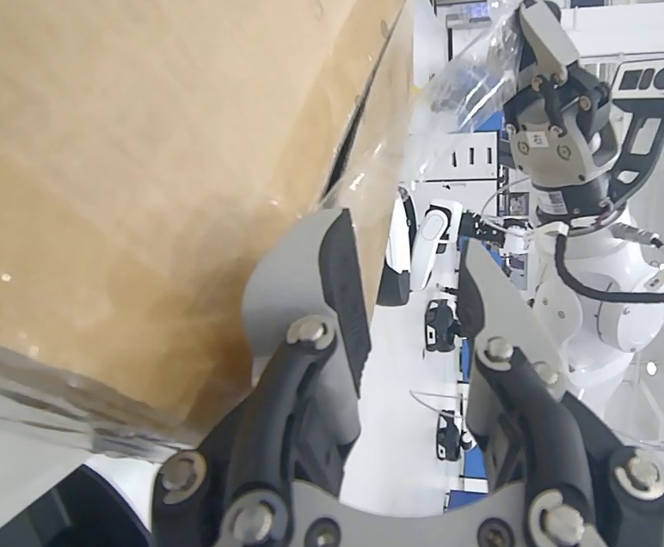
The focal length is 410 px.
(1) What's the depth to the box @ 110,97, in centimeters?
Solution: 8.4 centimeters.
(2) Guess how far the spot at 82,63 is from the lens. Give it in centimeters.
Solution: 7.9 centimeters.
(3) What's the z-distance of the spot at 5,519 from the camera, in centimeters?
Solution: 23.7 centimeters.
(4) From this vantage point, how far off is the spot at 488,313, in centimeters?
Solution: 9.5 centimeters.
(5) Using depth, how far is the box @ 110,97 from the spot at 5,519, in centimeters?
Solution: 25.3 centimeters.
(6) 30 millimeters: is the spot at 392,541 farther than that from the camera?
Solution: Yep.
